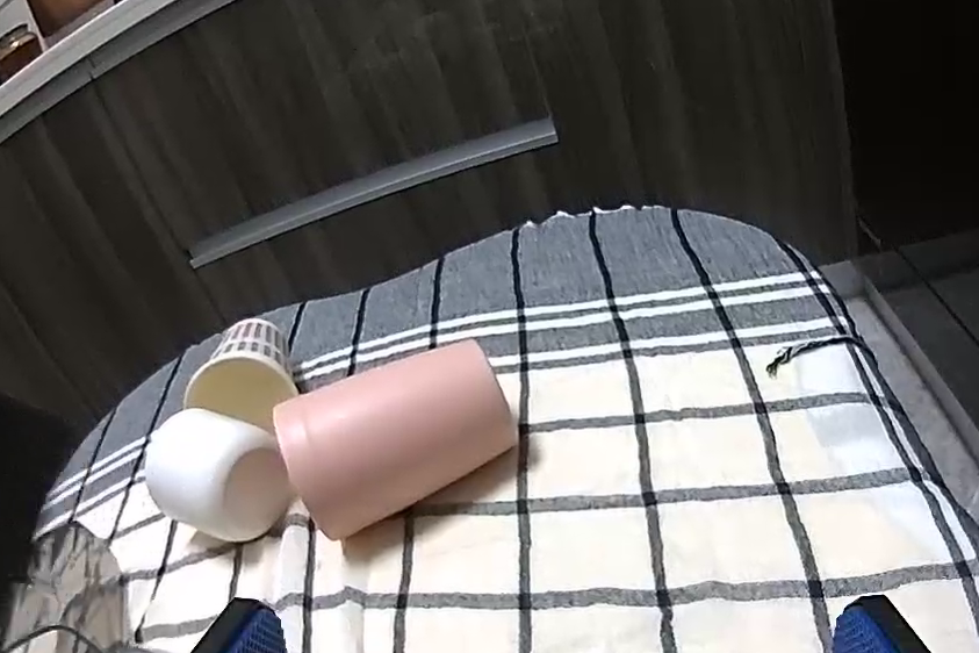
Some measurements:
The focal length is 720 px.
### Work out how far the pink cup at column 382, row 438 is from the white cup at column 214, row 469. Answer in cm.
approximately 9.6 centimetres

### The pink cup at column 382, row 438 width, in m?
approximately 0.064 metres

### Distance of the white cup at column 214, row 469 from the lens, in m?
approximately 0.328 metres

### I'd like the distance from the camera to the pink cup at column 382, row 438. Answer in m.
approximately 0.312 metres

